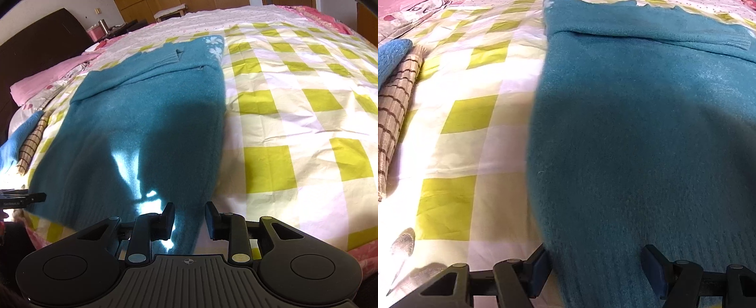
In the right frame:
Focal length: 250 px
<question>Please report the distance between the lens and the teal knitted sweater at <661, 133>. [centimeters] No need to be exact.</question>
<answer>20</answer>
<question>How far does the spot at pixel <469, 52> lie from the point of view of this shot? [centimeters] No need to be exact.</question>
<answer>32</answer>
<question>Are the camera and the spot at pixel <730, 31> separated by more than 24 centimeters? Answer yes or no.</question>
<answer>Yes.</answer>
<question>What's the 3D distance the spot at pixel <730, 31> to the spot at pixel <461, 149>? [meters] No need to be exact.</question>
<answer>0.47</answer>
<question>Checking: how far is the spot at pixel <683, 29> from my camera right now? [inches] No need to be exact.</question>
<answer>13</answer>
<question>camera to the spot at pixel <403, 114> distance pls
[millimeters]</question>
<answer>255</answer>
